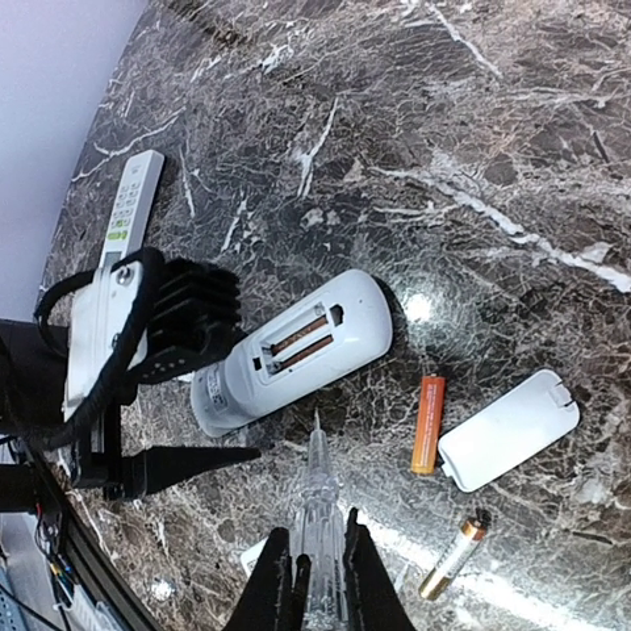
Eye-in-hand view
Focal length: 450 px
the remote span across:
4.3cm
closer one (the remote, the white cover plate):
the white cover plate
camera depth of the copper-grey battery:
16.8cm
